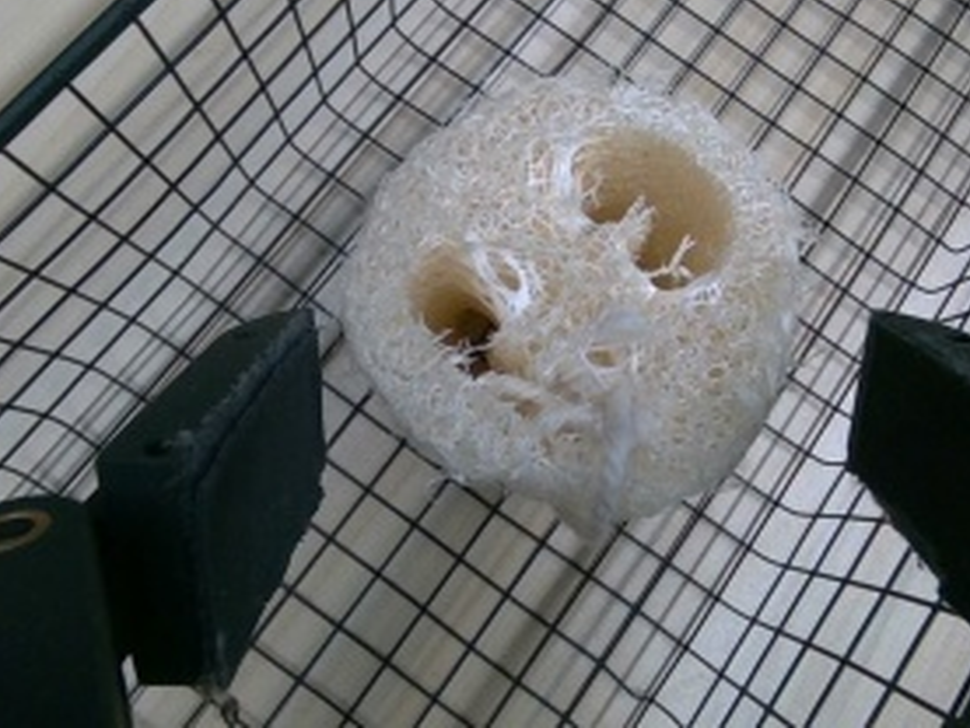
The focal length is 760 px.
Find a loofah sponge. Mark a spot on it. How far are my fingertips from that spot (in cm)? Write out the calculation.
Where the fingertips would meet: pixel (586, 358), depth: about 11.4 cm
Loofah sponge: pixel (576, 292), depth: about 9.7 cm
Ahead = object depth - fingertip depth = 9.7 - 11.4 = -1.7 cm
Right of the fingertips: about -0.3 cm
Down from the fingertips: about -1.0 cm
Straight-line distance = sqrt(ahead^2 + right^2 + down^2) = sqrt((-1.7)^2 + (-0.3)^2 + (-1.0)^2) = 2.0 cm
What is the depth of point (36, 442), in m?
0.162
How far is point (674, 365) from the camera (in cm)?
9.3
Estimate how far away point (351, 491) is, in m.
0.168
